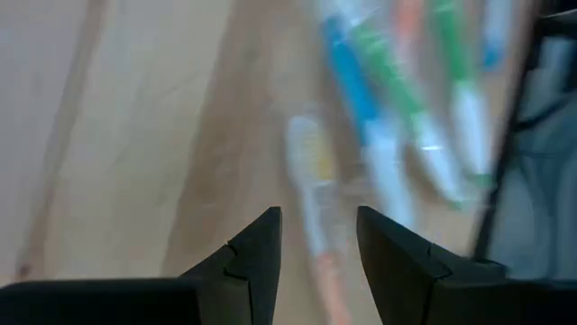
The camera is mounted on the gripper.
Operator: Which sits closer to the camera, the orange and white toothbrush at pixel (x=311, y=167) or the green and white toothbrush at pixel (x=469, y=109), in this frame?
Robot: That would be the orange and white toothbrush.
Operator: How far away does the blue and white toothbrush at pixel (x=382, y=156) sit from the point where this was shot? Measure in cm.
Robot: About 14.3 cm.
